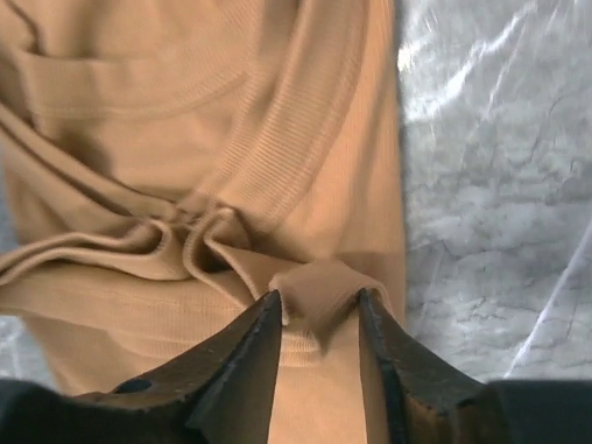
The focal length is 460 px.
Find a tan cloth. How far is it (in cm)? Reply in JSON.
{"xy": [191, 121], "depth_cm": 18.3}
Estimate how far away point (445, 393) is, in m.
0.071
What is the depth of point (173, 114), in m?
0.186
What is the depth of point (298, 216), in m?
0.171
